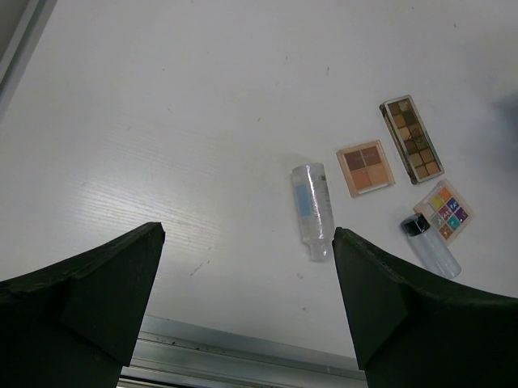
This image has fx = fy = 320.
Pushing the small multicoloured eyeshadow palette located at [445, 209] from its right side in the image, would it travel toward the edge or the middle of the photo?
=> the middle
If I poke the long brown eyeshadow palette located at [416, 149] on its left side, will it slide toward the centre of the photo?
=> no
Is it true that the long brown eyeshadow palette located at [416, 149] is anywhere but the left half of the image?
=> yes
If a plan requires the black cap located at [414, 225] to be right of the gripper in the camera view, is that requirement met?
=> yes
